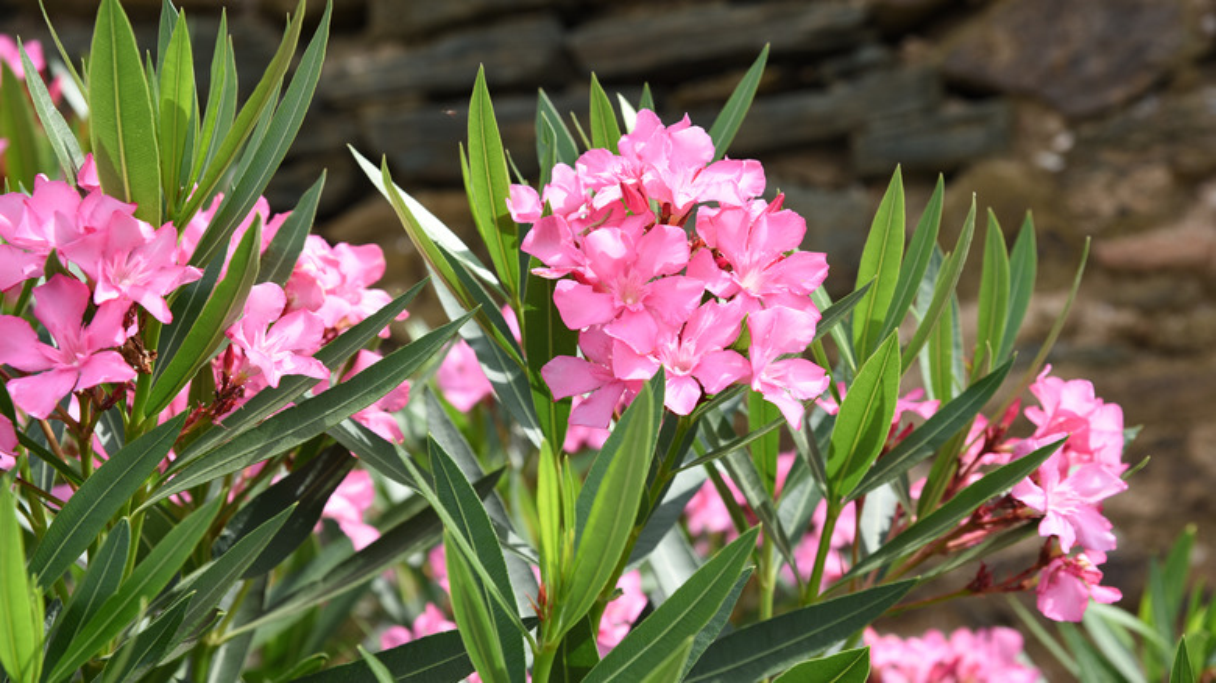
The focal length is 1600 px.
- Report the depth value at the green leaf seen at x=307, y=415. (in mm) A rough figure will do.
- 567 millimeters
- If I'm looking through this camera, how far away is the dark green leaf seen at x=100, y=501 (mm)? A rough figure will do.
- 530 millimeters
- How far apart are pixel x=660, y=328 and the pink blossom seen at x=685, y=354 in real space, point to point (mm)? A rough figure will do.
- 13 millimeters
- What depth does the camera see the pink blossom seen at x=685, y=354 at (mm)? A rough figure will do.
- 552 millimeters
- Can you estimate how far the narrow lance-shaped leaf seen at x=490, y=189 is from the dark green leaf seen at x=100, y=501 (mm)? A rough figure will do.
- 185 millimeters
